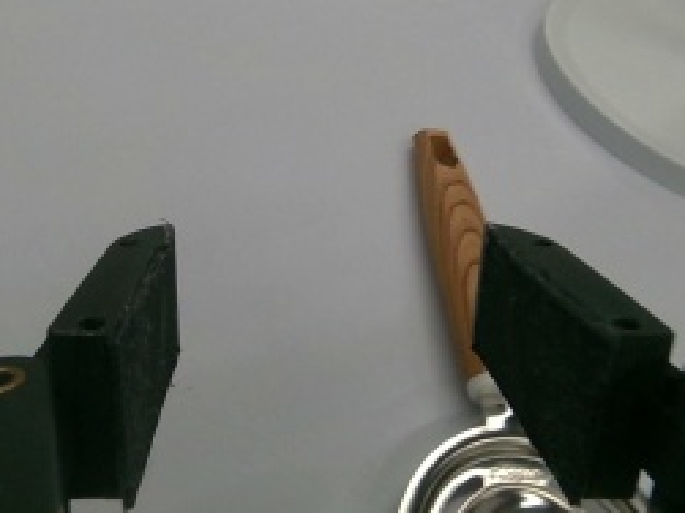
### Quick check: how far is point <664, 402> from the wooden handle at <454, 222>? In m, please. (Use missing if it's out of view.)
0.142

